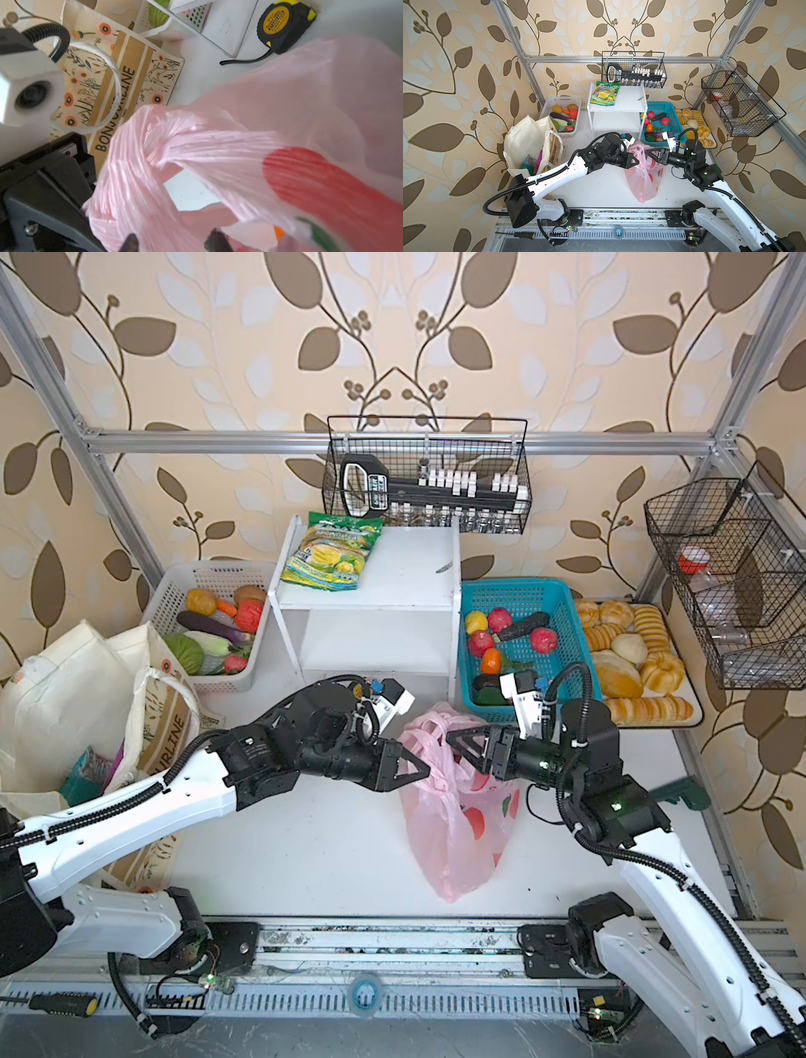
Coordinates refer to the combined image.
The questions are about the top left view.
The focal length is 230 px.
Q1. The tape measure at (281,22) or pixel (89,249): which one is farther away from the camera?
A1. the tape measure at (281,22)

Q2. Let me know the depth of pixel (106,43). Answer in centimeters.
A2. 50.3 cm

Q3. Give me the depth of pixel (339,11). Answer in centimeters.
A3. 32.5 cm

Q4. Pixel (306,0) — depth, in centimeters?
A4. 36.7 cm

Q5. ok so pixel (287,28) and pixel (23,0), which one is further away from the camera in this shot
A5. pixel (23,0)

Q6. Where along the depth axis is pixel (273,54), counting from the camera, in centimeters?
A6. 38.3 cm

